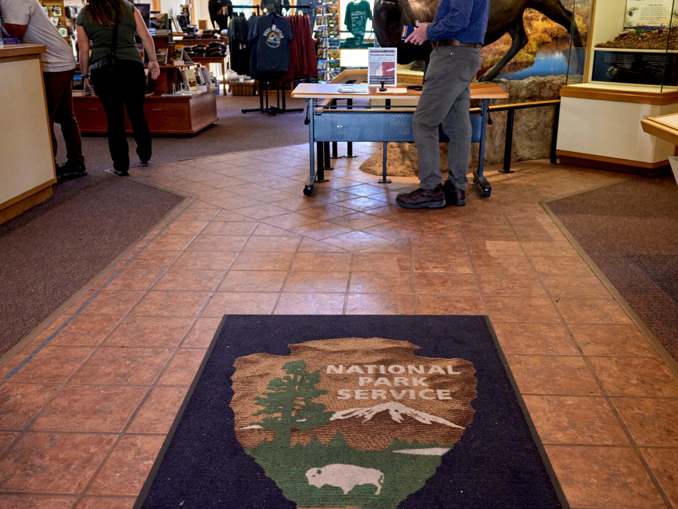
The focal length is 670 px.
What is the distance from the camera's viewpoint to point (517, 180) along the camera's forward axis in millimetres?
5488

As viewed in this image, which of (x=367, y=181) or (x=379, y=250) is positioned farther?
(x=367, y=181)

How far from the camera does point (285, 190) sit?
517cm

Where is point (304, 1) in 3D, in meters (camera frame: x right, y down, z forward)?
(-0.49, -3.57, 9.43)

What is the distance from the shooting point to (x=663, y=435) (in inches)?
81.7

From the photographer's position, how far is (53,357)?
2613mm

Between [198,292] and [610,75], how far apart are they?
4442 mm

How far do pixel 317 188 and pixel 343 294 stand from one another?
2204 mm

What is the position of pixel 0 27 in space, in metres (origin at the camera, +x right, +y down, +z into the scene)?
(-2.48, -1.67, 4.96)

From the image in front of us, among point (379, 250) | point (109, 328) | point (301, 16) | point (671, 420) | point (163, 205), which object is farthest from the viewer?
point (301, 16)

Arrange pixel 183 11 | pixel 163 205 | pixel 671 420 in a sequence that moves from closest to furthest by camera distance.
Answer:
pixel 671 420 → pixel 163 205 → pixel 183 11

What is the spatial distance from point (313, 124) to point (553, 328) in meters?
2.67

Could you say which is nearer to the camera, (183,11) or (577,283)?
(577,283)

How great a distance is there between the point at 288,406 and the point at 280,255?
5.13 ft

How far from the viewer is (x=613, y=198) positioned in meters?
4.92

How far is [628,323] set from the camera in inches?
113

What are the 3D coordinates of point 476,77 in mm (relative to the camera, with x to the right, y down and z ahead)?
(1238, -1601, 6003)

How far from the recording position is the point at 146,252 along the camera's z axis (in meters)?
3.79

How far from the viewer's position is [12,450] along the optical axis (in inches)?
80.7

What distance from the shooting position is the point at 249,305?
3.06m

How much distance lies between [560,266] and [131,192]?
320 cm

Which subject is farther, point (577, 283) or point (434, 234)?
point (434, 234)

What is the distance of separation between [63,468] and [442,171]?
4.24 m
